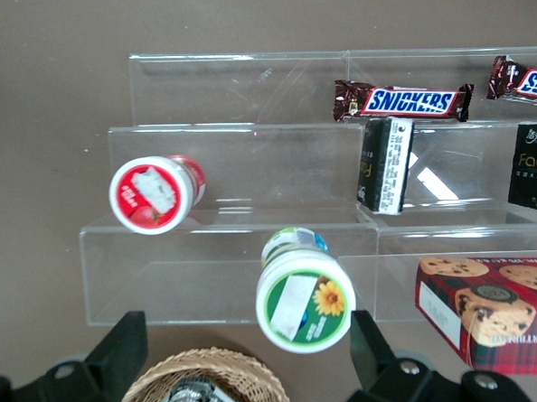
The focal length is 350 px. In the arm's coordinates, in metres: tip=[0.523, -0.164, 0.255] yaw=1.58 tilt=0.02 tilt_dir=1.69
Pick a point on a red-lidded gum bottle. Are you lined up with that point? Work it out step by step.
Red-lidded gum bottle: pixel (152, 195)
Spot straight below the gripper: (253, 282)
Error right in the picture ≈ -0.071 m
Error up in the picture ≈ 0.043 m
Picture right, in the arm's axes = (cos(yaw), sin(yaw)) = (cos(1.58), sin(1.58)) = (-0.009, 1.000)
Picture up, in the arm's axes = (-sin(yaw), cos(yaw)) = (-1.000, -0.009)
Move = error right · picture right + error up · picture up = -0.071 · (-0.009, 1.000) + 0.043 · (-1.000, -0.009) = (-0.042, -0.071) m
Goal = tip + move = (0.523, -0.164) + (-0.042, -0.071) = (0.481, -0.235) m
Length of the move = √((-0.042)² + (-0.071)²) = 0.082 m
Lined up (within 0.02 m)? 0.082 ≥ 0.02, so no
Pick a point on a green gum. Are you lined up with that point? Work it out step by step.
Green gum: pixel (304, 299)
Spot straight below the gripper: (253, 282)
Error right in the picture ≈ 0.027 m
Error up in the picture ≈ -0.008 m
Picture right, in the arm's axes = (cos(yaw), sin(yaw)) = (cos(1.58), sin(1.58)) = (-0.009, 1.000)
Picture up, in the arm's axes = (-sin(yaw), cos(yaw)) = (-1.000, -0.009)
Move = error right · picture right + error up · picture up = 0.027 · (-0.009, 1.000) + (-0.008) · (-1.000, -0.009) = (0.008, 0.027) m
Goal = tip + move = (0.523, -0.164) + (0.008, 0.027) = (0.531, -0.137) m
Length of the move = √(0.008² + 0.027²) = 0.028 m
Lined up (within 0.02 m)? 0.028 ≥ 0.02, so no
